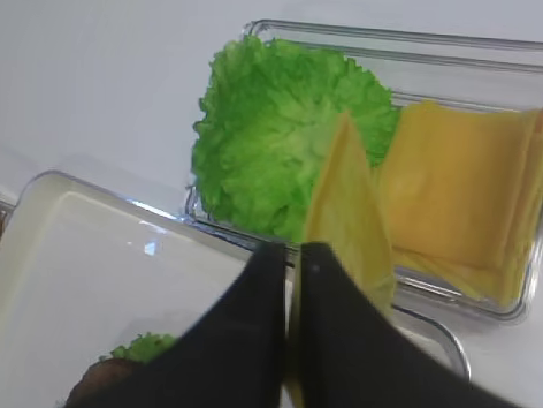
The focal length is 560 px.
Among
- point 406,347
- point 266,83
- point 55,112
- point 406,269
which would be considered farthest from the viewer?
point 55,112

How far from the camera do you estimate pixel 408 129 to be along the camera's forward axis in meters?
0.33

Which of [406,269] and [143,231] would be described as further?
[143,231]

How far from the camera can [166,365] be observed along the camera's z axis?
0.235 feet

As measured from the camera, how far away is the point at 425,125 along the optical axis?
323 mm

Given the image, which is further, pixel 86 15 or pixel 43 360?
pixel 86 15

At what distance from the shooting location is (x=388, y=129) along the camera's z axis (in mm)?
335

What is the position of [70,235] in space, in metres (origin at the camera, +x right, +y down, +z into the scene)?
(-0.162, 0.025, 0.466)

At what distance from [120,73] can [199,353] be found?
0.46 m

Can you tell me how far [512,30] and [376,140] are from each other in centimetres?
11.6

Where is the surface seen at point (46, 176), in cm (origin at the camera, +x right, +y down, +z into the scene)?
(-18.2, -2.2, 46.7)

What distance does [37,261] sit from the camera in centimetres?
47.4

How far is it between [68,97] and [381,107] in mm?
312

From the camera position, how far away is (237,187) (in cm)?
33.7

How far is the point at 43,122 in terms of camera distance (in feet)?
1.72

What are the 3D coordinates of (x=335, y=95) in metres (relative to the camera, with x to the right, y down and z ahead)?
(0.040, -0.068, 0.348)

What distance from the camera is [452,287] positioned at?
0.30 meters

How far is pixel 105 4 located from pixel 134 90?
4.37 inches

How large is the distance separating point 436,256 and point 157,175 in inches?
9.38

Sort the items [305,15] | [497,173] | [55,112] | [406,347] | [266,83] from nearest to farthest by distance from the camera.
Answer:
[406,347], [497,173], [266,83], [305,15], [55,112]

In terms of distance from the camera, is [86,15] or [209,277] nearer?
[209,277]

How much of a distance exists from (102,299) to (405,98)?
0.869 ft

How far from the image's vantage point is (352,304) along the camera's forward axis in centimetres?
9.0
